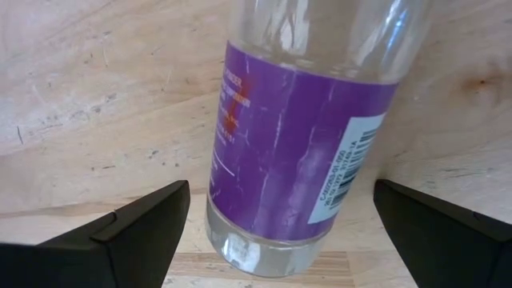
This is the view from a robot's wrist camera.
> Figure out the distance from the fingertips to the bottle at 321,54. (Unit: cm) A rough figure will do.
7 cm.
